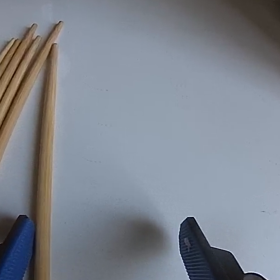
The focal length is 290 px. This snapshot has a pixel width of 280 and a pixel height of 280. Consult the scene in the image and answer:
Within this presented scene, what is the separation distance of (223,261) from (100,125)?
0.10 meters

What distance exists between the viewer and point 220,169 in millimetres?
158

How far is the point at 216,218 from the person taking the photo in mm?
140

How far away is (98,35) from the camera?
209mm

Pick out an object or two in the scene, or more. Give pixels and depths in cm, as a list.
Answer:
- single stick [45, 213]: 12.2 cm

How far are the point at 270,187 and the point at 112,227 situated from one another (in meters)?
0.10

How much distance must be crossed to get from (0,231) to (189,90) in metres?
0.14

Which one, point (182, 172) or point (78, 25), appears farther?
point (78, 25)

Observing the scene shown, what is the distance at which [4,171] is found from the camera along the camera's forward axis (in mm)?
131

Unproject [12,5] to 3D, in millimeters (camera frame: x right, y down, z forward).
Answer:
(-113, -126, 221)

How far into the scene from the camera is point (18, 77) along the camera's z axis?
16.3 cm

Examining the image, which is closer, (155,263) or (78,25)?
(155,263)

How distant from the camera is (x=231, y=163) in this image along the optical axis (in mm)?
162

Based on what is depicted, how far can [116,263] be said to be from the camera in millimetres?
117

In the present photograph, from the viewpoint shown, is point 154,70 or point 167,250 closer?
point 167,250

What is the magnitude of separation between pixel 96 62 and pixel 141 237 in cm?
12.1

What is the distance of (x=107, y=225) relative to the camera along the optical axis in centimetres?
12.7

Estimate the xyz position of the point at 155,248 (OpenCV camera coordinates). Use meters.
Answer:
(0.008, 0.050, 0.125)
